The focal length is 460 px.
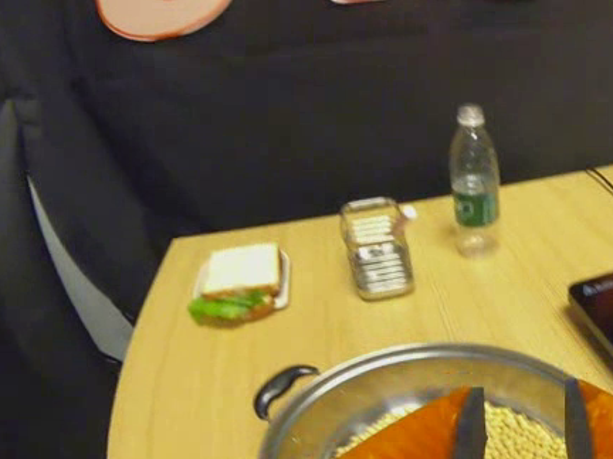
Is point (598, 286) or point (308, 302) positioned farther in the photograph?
point (308, 302)

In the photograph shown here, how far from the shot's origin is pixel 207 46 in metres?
0.679

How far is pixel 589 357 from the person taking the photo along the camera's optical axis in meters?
0.359

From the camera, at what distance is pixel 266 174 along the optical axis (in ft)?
2.638

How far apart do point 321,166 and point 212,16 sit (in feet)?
1.133

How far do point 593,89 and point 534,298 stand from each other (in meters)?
0.471

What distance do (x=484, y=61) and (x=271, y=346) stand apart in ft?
1.887

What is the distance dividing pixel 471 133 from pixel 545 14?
0.329 meters

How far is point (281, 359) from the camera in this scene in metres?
0.500

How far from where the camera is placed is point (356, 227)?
0.562 meters

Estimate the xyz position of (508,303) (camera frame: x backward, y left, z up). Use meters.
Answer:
(-0.464, -0.219, -0.101)

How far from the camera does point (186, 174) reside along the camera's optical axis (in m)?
0.823

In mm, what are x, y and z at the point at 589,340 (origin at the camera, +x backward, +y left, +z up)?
(-376, -267, -140)

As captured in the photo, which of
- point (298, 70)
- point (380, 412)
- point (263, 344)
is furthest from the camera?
point (298, 70)

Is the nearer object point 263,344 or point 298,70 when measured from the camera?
point 263,344

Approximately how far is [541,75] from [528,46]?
6.5cm

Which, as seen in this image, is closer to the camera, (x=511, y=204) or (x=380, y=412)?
(x=380, y=412)

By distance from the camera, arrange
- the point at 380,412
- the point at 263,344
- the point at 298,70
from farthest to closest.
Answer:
the point at 298,70, the point at 263,344, the point at 380,412

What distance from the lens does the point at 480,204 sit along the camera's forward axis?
51.5cm

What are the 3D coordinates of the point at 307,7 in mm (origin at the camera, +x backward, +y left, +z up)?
(-626, 28, 375)

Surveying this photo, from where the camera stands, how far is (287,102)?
721 mm

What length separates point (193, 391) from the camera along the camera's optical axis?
1.580 ft

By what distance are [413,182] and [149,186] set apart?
0.511 m
